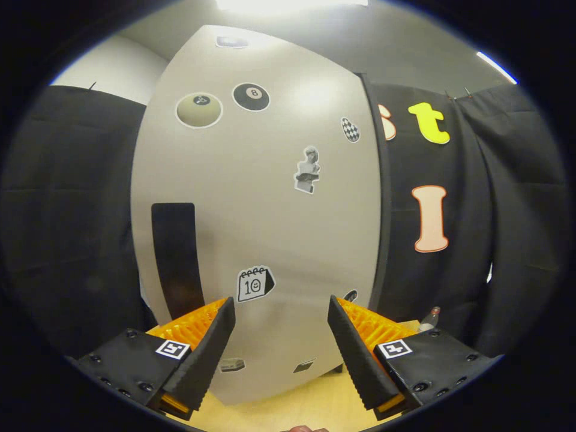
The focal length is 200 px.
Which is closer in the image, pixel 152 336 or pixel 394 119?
pixel 152 336

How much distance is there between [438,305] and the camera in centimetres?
60.8

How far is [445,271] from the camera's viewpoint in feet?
2.007

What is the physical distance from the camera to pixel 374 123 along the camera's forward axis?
322 mm

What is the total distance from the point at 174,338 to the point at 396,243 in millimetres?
781

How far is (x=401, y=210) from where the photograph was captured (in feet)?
2.234

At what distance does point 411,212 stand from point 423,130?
0.450 m

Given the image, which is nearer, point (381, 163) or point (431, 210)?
point (381, 163)

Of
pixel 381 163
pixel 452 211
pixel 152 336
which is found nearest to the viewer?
pixel 152 336

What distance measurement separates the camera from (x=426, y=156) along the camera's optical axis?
2.134 ft

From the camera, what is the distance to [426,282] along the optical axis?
636mm

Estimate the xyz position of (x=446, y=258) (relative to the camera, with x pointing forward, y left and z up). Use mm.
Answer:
(614, -674, -195)

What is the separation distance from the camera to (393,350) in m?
0.060

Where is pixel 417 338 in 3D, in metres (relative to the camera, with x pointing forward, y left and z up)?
(0.065, -0.068, -0.071)

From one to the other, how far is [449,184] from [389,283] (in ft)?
1.808

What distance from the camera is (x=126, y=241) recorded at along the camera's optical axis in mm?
707

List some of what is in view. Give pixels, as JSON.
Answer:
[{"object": "white wall", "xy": [107, 69]}, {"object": "bright ceiling light", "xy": [287, 4]}, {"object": "small clear bottle", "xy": [429, 318]}, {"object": "thinner light strip", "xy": [497, 66]}]

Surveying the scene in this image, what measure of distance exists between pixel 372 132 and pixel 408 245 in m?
0.566
